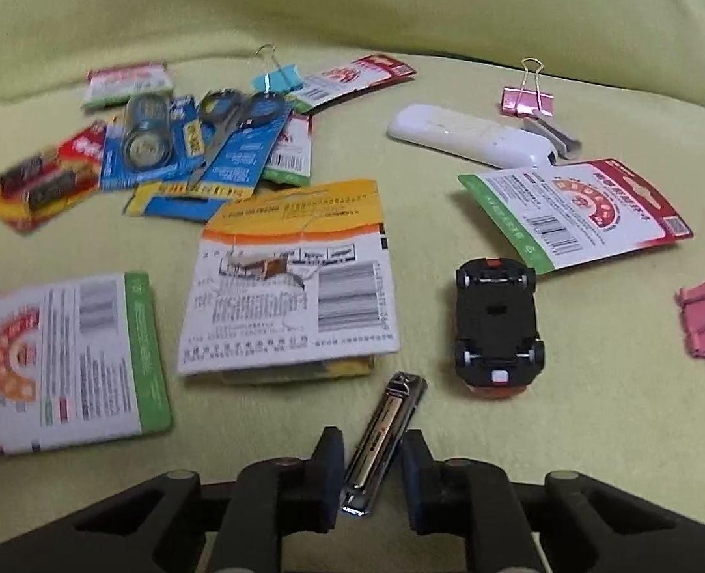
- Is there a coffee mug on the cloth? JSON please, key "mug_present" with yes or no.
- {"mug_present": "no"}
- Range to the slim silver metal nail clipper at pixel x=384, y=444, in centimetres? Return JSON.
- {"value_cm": 14.3}
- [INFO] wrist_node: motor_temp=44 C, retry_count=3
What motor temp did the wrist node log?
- The wrist node logged a motor temp of 44 C.
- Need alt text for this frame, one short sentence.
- A black robot gripper reaches over a pale green cloth scattered with packaging cards, clips and other small items.
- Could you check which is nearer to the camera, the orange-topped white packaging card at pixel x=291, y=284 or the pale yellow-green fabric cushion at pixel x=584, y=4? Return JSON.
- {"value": "orange-topped white packaging card"}
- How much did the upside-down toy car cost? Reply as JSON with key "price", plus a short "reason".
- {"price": null, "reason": "can't tell the price from the photo"}
